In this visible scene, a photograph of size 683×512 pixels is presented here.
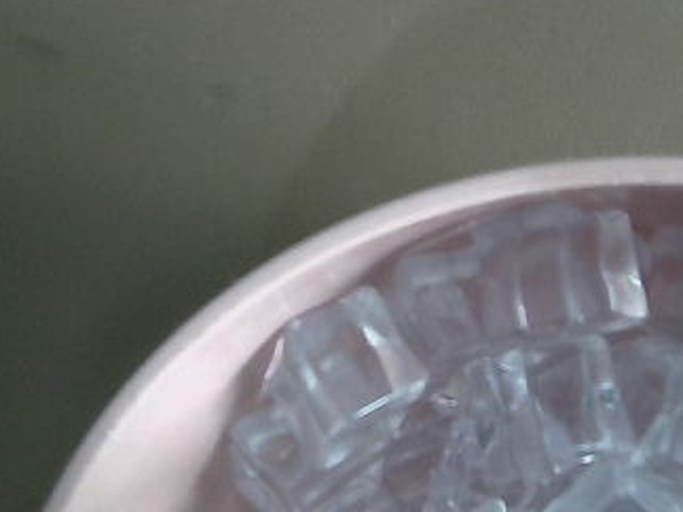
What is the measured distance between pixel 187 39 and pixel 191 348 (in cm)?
11.7

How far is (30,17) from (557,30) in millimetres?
130

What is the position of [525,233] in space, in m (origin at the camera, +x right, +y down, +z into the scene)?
(0.032, -0.004, 0.167)

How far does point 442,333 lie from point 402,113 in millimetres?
71

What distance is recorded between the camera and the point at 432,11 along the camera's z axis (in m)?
0.227

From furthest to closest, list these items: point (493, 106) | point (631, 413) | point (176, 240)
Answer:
1. point (176, 240)
2. point (493, 106)
3. point (631, 413)

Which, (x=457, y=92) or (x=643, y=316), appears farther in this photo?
(x=457, y=92)

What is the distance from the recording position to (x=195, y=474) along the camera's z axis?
0.196m

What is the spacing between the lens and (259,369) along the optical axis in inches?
7.28

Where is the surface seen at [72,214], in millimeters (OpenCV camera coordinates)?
(-67, -11, 255)

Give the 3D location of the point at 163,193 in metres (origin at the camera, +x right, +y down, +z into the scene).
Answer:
(-0.044, -0.016, 0.249)

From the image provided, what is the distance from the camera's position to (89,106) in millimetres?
249

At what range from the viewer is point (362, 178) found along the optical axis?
0.237 m

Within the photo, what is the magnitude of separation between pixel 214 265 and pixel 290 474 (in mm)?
73

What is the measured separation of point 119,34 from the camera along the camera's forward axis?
24.5 cm

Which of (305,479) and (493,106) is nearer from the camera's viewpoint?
(305,479)

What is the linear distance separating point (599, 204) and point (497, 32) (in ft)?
0.244

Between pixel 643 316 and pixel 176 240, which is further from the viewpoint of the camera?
pixel 176 240

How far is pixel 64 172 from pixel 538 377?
137 mm

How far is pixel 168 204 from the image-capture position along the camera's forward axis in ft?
0.817

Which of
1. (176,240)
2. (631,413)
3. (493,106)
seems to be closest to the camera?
(631,413)

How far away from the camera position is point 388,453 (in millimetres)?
191

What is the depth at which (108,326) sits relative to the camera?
0.258 m
